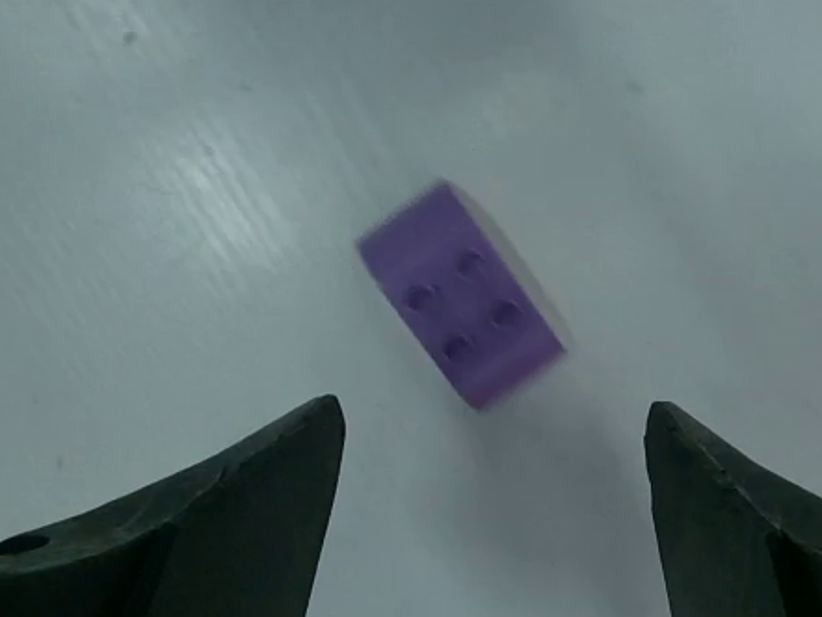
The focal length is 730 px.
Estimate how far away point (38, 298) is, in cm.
20.5
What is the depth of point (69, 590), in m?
0.062
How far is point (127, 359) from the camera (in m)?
0.208
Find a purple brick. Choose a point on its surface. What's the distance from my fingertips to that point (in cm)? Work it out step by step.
Where the fingertips would meet: at (491, 416), depth ~ 14.9 cm
Purple brick: at (434, 262), depth ~ 20.4 cm
Forward = object depth - fingertip depth = 20.4 - 14.9 = 5.5 cm
Right of the fingertips ~ -1.8 cm
Down from the fingertips ~ -3.6 cm
Straight-line distance = sqrt(forward**2 + right**2 + down**2) = sqrt(5.5**2 + (-1.8)**2 + (-3.6)**2) = 6.8 cm
